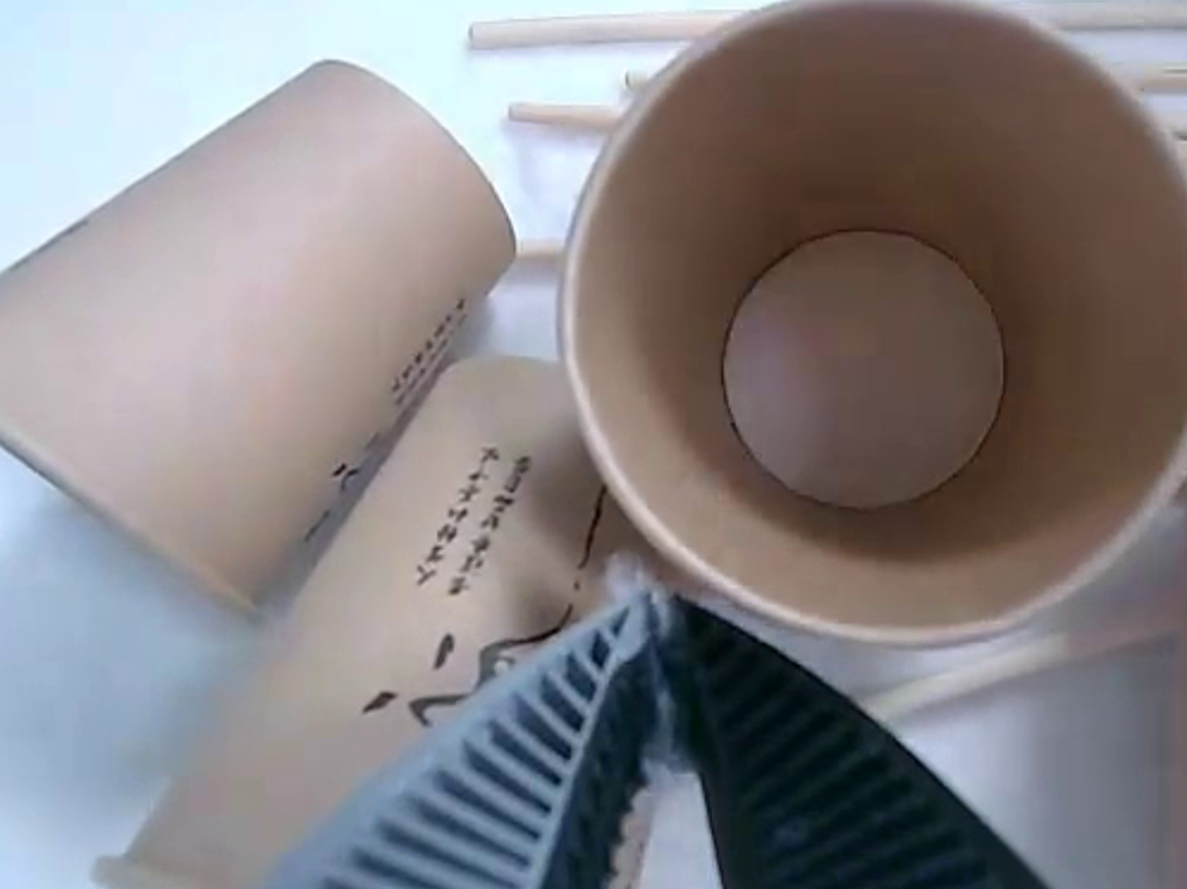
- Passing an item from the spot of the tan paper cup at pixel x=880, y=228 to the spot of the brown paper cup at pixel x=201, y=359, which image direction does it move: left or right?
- Left.
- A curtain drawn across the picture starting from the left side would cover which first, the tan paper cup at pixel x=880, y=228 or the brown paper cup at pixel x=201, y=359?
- The brown paper cup.
